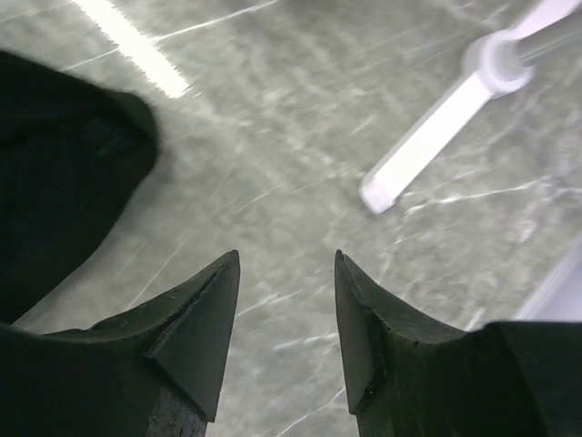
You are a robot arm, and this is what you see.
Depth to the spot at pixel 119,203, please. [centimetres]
approx. 27.2 centimetres
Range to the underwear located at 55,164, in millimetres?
approx. 257 millimetres
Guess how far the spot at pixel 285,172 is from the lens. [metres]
approx. 0.308 metres
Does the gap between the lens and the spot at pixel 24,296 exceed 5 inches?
yep
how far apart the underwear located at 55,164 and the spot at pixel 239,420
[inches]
approx. 10.3 inches
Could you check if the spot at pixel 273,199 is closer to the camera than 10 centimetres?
nope
